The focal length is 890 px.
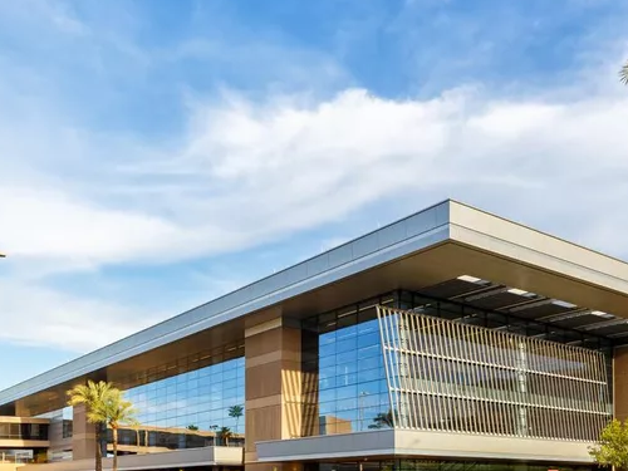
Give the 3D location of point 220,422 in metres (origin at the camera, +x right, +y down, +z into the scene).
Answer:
(-8.11, 16.25, 77.54)

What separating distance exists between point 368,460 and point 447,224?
21415mm

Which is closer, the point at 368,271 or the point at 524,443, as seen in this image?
the point at 368,271

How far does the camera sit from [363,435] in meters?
54.1

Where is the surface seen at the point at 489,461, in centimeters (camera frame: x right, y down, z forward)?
(1228, 1585, 6191)

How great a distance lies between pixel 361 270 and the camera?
1986 inches

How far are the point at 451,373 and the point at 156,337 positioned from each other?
26839mm

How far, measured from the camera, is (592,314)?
205 ft

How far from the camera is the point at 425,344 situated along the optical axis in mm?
57391

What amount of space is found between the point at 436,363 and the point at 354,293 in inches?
279

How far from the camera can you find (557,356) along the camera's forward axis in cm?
6729

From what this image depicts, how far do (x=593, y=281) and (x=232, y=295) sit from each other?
2475cm

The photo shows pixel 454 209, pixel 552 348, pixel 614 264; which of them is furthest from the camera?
pixel 552 348

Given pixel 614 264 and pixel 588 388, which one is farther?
pixel 588 388

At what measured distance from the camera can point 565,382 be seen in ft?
221

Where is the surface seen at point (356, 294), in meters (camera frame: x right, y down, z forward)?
(2.71, 3.80, 57.29)

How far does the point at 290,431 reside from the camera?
62.3 meters

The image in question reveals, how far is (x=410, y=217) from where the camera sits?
4717cm

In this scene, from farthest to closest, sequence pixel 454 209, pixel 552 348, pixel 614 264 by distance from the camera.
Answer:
pixel 552 348 → pixel 614 264 → pixel 454 209

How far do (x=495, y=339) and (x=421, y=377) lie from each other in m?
9.14

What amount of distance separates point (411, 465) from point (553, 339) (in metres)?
17.5

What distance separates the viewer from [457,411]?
57.8 meters
